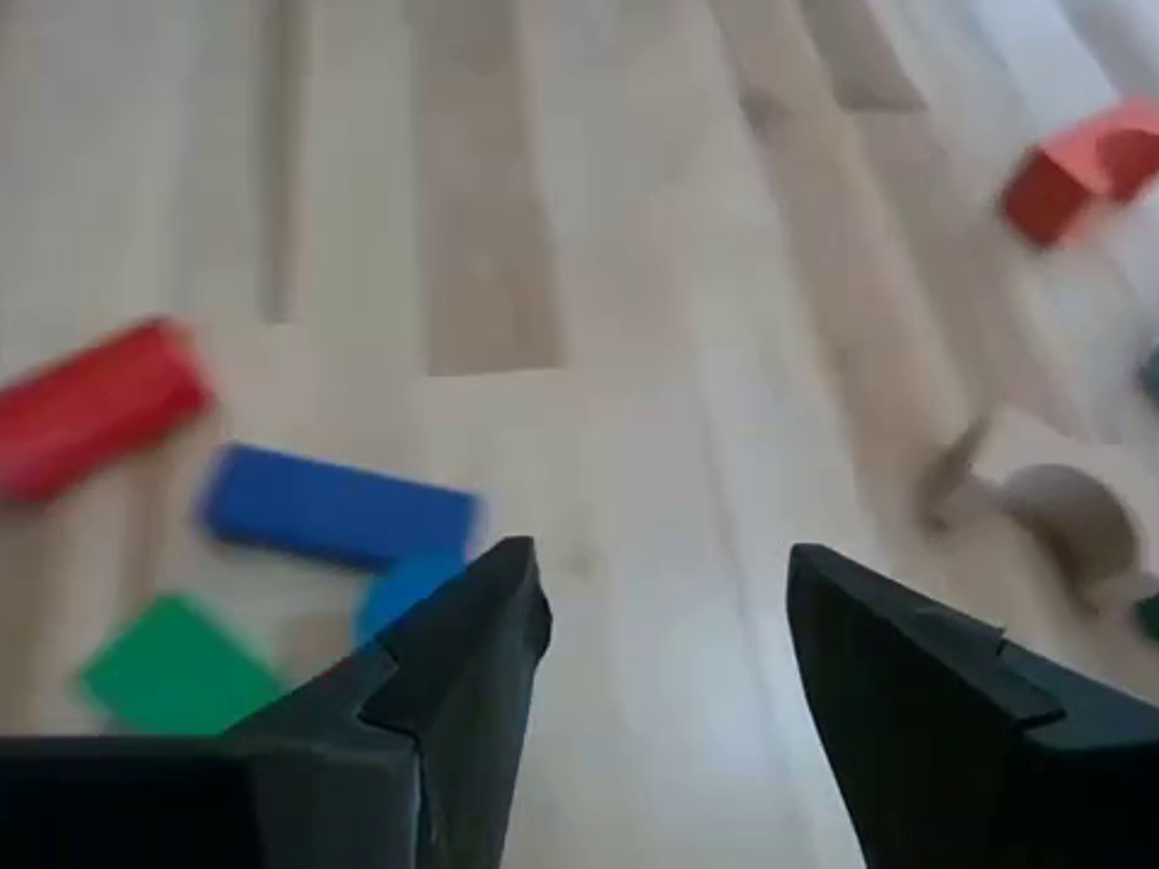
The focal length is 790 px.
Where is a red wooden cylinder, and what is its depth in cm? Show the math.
Pixel: (102, 401)
Edge pixels: (58, 364), (105, 462)
Apparent size = sqrt((105 - 58)^2 + (462 - 364)^2) = 109 px
True size ≈ 2.9 cm
Depth = focal length * true size / apparent size = 790 * 2.9 / 109 = 21.0 cm
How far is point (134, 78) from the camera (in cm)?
30.5
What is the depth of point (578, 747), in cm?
20.6
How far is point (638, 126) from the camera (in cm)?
31.6
